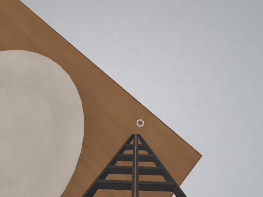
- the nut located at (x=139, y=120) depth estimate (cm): 18.8
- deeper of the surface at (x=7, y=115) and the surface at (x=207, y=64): surface at (x=207, y=64)
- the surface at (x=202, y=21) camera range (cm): 129.9
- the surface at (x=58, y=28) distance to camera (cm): 139.5
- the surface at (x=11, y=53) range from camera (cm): 21.1
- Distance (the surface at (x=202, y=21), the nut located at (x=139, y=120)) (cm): 150.4
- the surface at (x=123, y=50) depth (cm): 127.7
